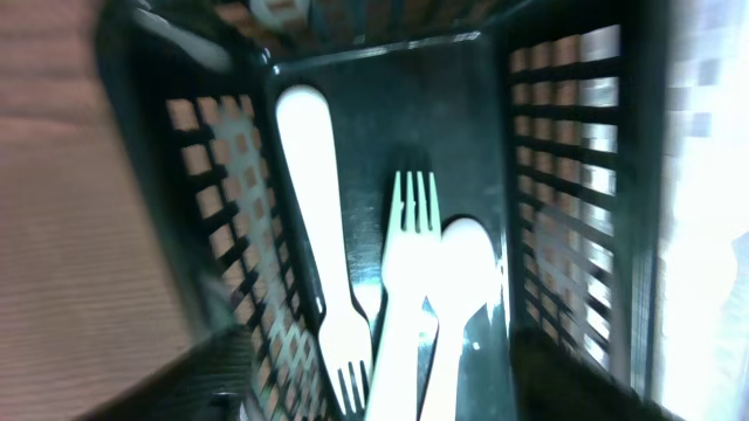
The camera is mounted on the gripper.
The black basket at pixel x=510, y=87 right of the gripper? Yep.
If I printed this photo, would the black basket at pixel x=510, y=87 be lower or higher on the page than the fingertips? Higher.
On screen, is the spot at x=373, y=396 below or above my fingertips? Below.
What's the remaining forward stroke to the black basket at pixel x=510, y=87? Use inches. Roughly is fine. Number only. 4
